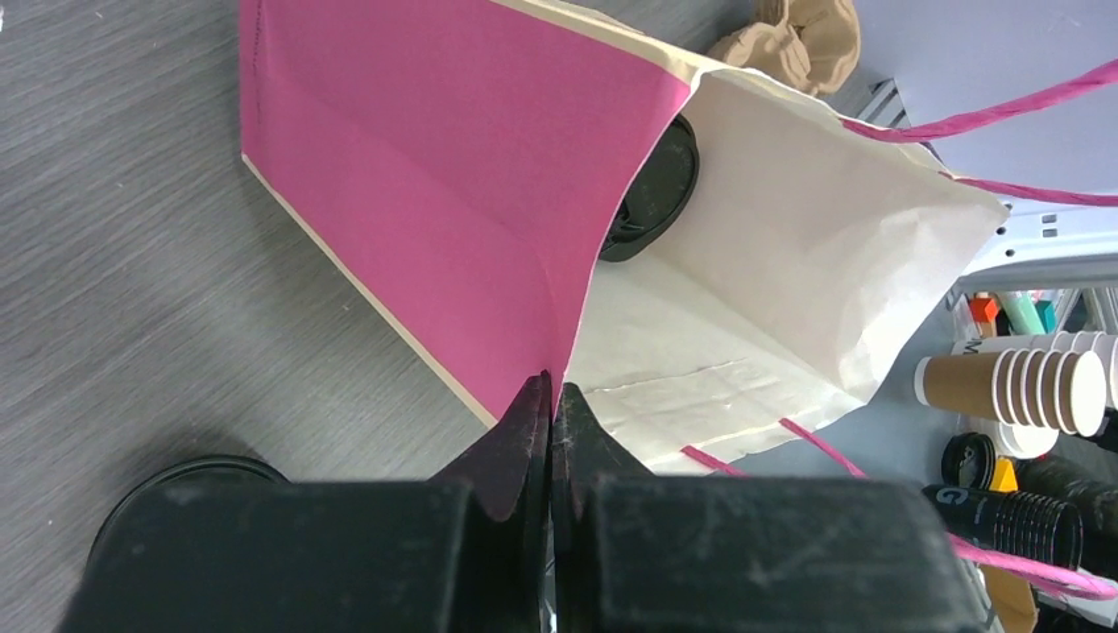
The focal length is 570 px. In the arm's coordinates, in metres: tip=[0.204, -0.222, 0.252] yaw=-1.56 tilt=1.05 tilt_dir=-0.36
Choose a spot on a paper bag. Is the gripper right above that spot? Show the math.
Paper bag: at (455, 121)
Where the gripper would land: (347, 370)
Gap right in the image ~ -0.022 m (measured in the arm's xy plane; from this camera angle, the point appears right of the landing spot)
Gap up in the image ~ 0.070 m
Image right, in the arm's axes = (cos(yaw), sin(yaw)) = (cos(-1.56), sin(-1.56)) = (0.011, -1.000)
Image up, in the arm's axes = (-sin(yaw), cos(yaw)) = (1.000, 0.011)
Move = gap right * image right + gap up * image up = -0.022 * (0.011, -1.000) + 0.070 * (1.000, 0.011) = (0.070, 0.023) m
New position = tip + move = (0.204, -0.222) + (0.070, 0.023) = (0.274, -0.199) m
Distance to move = sqrt(0.070**2 + 0.023**2) = 0.074 m
Lined up (within 0.02 m)? 0.074 >= 0.02, so no
